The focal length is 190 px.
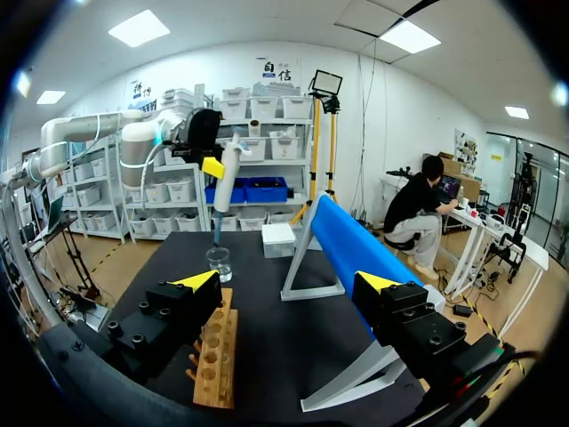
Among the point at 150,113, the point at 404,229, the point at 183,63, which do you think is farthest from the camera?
the point at 183,63

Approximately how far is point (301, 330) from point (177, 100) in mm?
2116

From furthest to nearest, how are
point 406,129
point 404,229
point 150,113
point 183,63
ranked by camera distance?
point 406,129, point 183,63, point 150,113, point 404,229

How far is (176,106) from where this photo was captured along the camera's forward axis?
1.478m

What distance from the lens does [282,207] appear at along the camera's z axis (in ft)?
7.754

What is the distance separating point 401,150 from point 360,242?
300.5cm

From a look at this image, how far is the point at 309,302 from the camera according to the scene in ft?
1.376

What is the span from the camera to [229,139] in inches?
65.79

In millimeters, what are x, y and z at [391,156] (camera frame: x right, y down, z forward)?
(1588, -791, 2496)

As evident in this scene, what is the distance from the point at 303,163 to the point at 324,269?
1.478m

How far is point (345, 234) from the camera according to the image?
0.754 feet

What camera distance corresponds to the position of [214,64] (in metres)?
1.790

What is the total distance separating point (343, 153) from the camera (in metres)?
2.395

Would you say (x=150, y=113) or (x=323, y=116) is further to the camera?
(x=323, y=116)

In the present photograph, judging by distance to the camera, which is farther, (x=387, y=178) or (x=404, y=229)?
(x=387, y=178)

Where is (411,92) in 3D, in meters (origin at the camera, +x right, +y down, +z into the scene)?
(2.032, -1.894, 2.168)

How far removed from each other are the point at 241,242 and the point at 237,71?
2261 mm

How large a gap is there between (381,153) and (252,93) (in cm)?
199.7

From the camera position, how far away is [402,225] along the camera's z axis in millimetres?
1354

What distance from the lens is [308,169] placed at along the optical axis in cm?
233.7

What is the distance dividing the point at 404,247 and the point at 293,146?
1.411 meters

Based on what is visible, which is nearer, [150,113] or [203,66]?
[150,113]

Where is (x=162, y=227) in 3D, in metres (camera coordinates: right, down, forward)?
(-1.531, 0.238, 1.905)
